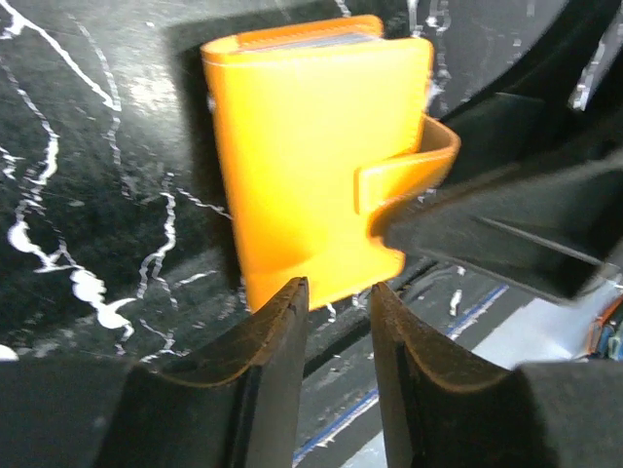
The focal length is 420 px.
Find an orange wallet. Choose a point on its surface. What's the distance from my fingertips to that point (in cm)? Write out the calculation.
Where the fingertips would meet: at (337, 288), depth ≈ 14.9 cm
Orange wallet: at (332, 146), depth ≈ 14.1 cm
Ahead = object depth − fingertip depth = 14.1 − 14.9 = -0.8 cm
Right of the fingertips ≈ -0.1 cm
Down from the fingertips ≈ -4.8 cm
Total distance = √(ahead² + right² + down²) = √((-0.8)² + (-0.1)² + (-4.8)²) = 4.9 cm
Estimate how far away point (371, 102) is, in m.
0.14
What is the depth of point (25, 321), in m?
0.13
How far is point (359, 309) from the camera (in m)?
0.26
